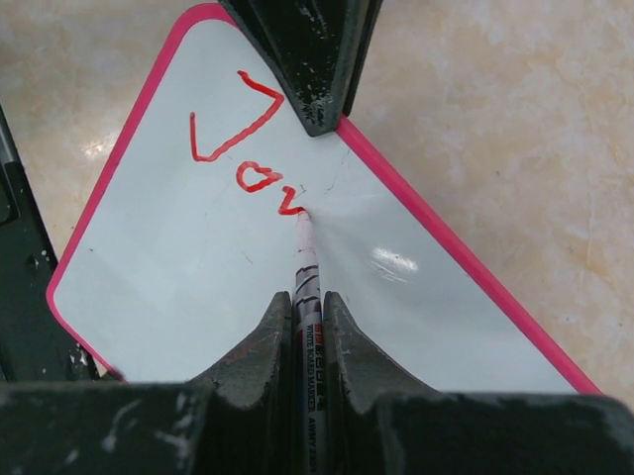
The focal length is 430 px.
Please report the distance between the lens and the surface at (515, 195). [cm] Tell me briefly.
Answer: In this image, the depth of the surface at (515, 195) is roughly 40.0 cm.
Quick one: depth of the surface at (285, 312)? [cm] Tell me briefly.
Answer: Looking through the camera, the surface at (285, 312) is about 11.8 cm away.
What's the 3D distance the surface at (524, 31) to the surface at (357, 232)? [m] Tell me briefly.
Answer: As the crow flies, the surface at (524, 31) to the surface at (357, 232) is 0.354 m.
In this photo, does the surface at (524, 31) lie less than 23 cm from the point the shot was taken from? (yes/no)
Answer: no
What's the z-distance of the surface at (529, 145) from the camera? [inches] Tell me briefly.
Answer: The z-distance from the camera to the surface at (529, 145) is 15.9 in.
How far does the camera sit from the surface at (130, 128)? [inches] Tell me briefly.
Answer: The surface at (130, 128) is at a depth of 8.2 in.
